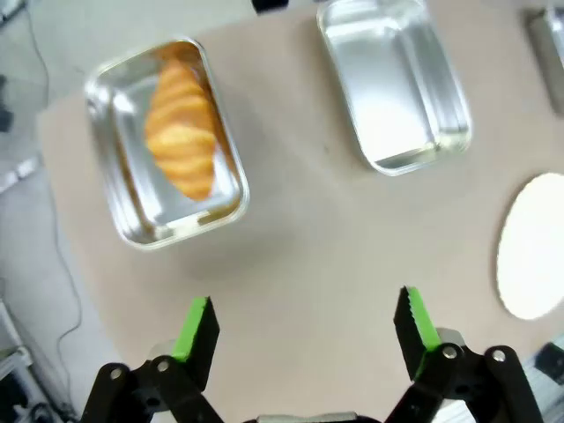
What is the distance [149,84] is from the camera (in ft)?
1.004

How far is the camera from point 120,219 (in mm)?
276

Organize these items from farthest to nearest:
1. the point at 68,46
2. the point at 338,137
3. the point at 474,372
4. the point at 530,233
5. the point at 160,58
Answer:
the point at 68,46 > the point at 530,233 > the point at 338,137 > the point at 160,58 > the point at 474,372

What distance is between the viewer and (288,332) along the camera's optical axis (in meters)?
0.356

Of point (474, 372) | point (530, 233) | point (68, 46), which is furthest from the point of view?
point (68, 46)

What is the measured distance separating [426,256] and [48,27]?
1793mm

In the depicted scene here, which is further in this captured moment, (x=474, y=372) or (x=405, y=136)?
(x=405, y=136)

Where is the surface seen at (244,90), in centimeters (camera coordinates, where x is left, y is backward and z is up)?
(4.0, -31.9, 13.3)

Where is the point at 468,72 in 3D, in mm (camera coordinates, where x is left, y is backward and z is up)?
(-239, -333, 184)

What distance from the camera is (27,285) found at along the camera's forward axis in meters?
1.177

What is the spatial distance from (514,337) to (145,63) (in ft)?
2.043

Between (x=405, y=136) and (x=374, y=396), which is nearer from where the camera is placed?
(x=405, y=136)

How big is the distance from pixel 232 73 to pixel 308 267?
8.92 inches

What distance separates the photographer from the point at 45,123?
1.004 ft

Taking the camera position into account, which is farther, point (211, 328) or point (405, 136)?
point (405, 136)

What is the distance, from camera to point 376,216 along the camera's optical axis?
34.6cm

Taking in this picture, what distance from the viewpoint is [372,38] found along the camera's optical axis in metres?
0.316

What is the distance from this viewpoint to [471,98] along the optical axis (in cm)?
33.7

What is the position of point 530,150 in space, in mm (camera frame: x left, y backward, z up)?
(-355, -352, 94)

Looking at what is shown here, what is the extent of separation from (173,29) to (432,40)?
47.53 inches

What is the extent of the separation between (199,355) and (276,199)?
0.237 meters

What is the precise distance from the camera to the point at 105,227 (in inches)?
12.89

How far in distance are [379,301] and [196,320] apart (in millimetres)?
288
